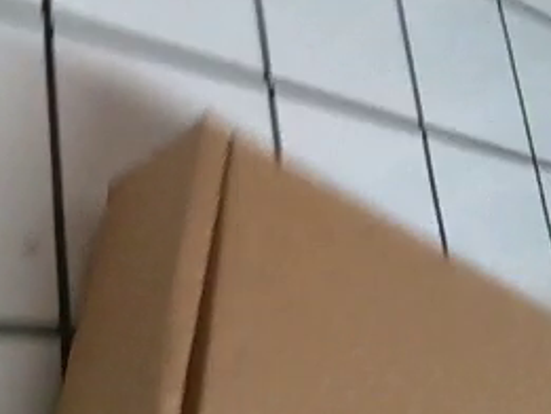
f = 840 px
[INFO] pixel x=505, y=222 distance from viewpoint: 0.430 metres
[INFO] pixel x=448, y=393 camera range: 0.255 metres
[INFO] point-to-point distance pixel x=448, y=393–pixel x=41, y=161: 0.137 metres
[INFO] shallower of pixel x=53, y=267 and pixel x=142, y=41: pixel x=53, y=267
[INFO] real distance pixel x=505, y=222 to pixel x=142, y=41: 0.223 metres
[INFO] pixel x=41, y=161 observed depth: 0.237 metres
